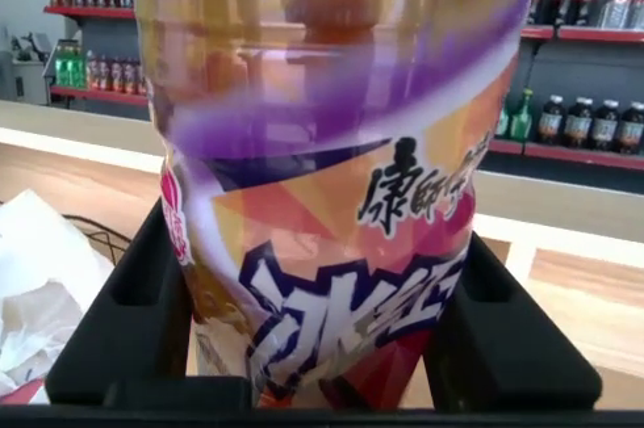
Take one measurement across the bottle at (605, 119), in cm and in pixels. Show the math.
Actual size ≈ 16.7 cm
Opposite edges: (600, 150), (609, 100)
Size in pixels = √((609 - 600)² + (150 - 100)²) = 51 px
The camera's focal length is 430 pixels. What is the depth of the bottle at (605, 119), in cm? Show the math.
Depth = focal length · actual size / size in pixels = 430 · 16.7 / 51 = 140.8 cm
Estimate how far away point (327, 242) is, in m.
0.067
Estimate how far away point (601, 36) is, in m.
1.365
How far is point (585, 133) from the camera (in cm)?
141.4
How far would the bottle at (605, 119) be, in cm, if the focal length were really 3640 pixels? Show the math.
Depth = focal length · actual size / size in pixels = 3640 · 16.7 / 51 = 1191.9 cm
